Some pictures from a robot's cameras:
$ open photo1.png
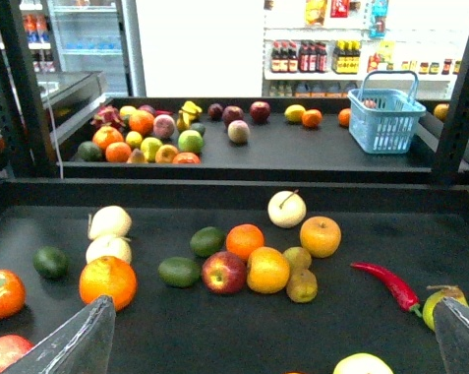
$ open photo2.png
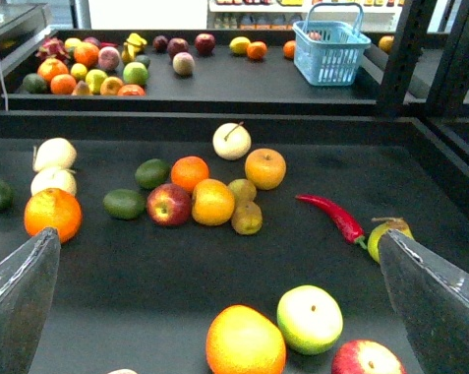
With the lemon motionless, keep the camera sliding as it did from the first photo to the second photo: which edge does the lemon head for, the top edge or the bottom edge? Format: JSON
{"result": "the top edge"}
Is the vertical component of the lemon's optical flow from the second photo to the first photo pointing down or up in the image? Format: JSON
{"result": "down"}
